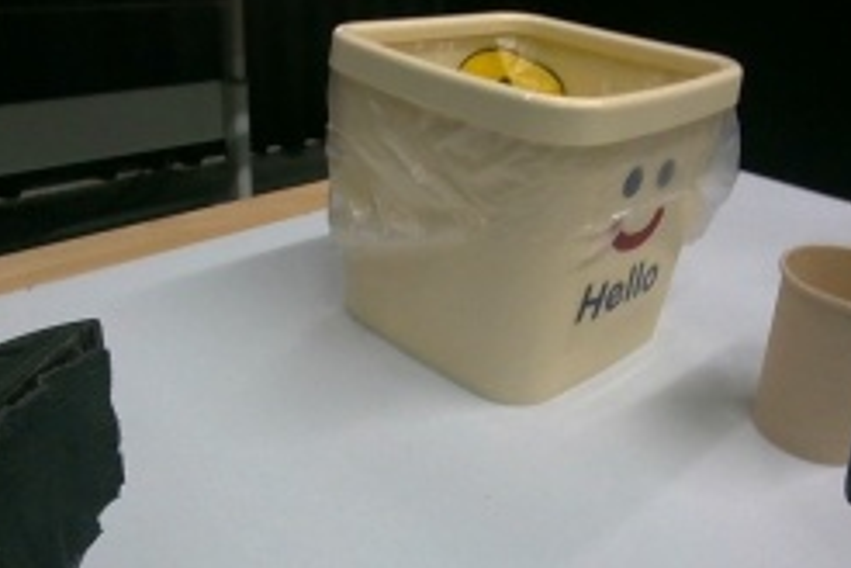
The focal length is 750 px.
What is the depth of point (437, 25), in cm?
41.3
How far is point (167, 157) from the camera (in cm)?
237.7
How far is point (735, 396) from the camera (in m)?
0.382
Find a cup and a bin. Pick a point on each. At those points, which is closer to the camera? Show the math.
Cup: at (807, 382), depth ~ 32.1 cm
Bin: at (531, 140), depth ~ 29.0 cm
Comparison: 29.0 < 32.1
Closer: bin
